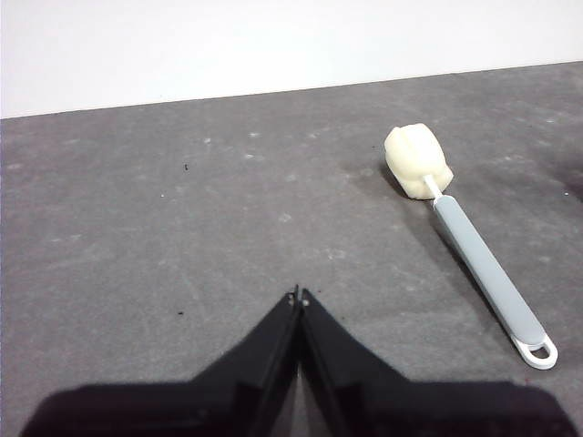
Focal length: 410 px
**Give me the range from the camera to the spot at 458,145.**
approximately 531 millimeters

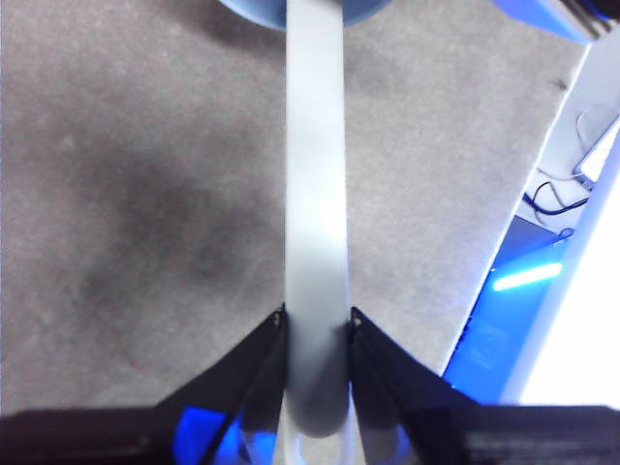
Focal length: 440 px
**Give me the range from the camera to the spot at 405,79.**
approximately 256 millimeters

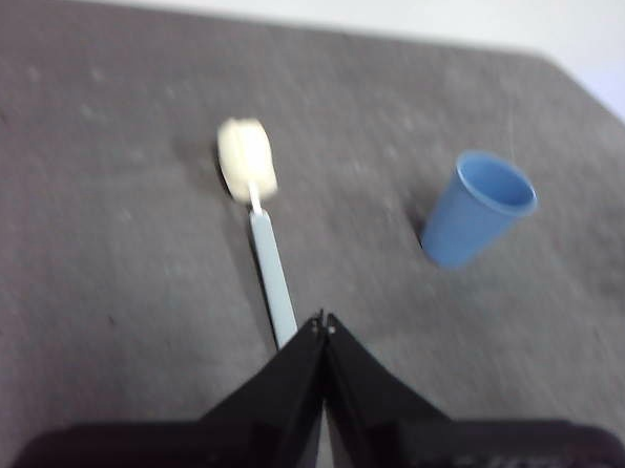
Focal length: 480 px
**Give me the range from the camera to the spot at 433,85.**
approximately 817 millimeters

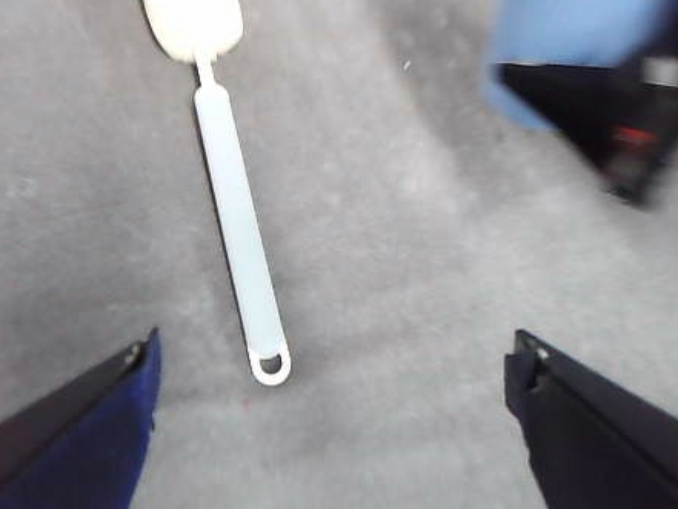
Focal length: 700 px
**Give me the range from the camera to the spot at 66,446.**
approximately 95 millimeters

